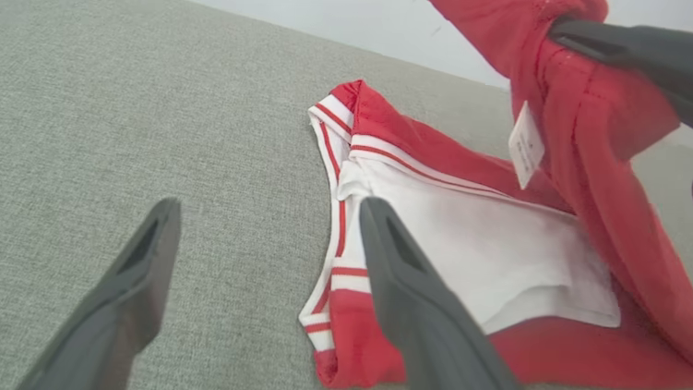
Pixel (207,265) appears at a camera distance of 8.1 inches.
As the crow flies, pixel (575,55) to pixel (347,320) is 5.7 inches.
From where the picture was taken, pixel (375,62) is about 17.5 inches away.
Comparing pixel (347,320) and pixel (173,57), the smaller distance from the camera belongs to pixel (347,320).
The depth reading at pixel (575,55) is 7.8 inches.
